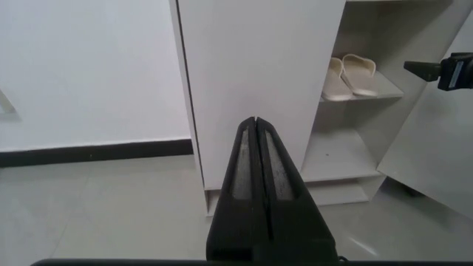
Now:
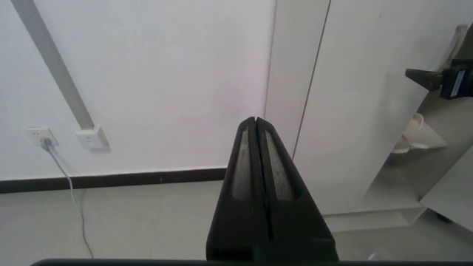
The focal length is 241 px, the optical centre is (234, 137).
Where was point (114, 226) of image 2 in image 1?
[24, 209]
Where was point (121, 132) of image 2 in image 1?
[25, 93]
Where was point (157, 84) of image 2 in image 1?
[49, 26]
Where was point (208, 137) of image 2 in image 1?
[131, 100]
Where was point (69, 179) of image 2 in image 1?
out of view
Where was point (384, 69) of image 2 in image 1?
out of view
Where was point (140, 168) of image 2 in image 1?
[61, 142]
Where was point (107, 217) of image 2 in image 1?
[19, 199]
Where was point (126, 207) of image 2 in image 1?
[44, 188]
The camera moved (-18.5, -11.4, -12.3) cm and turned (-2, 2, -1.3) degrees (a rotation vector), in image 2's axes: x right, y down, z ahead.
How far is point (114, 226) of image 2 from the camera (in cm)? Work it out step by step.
Same point in image 1: (24, 209)
Lens distortion: small
Without the rotation = (24, 209) rotated by (2, -2, 1.3) degrees = (9, 197)
Disparity in x = 9 - 114 = -105 px
Pixels from centre = 9 - 234 = -225 px
Depth = (focal length * move right - pixels from centre * move ahead) / disparity = (241 * (-18.5) - (-225) * (-12.3)) / (-105) = (-4458.5 - 2767.5) / (-105) = -7226 / (-105) = 68.8 cm
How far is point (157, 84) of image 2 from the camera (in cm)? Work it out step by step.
Same point in image 1: (49, 26)
Lens distortion: small
Without the rotation = (49, 26) rotated by (2, -2, 1.3) degrees = (35, 8)
Disparity in x = 35 - 157 = -122 px
Pixels from centre = 35 - 234 = -199 px
Depth = (focal length * move right - pixels from centre * move ahead) / disparity = (241 * (-18.5) - (-199) * (-12.3)) / (-122) = (-4458.5 - 2447.7) / (-122) = -6906.2 / (-122) = 56.6 cm
